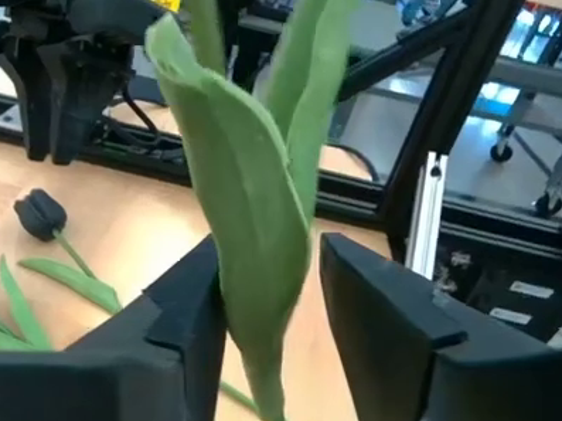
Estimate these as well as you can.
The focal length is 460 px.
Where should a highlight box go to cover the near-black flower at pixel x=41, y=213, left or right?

left

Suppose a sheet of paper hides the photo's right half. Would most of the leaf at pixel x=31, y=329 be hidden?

no

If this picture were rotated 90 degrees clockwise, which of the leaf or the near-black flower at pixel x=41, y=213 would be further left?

the leaf

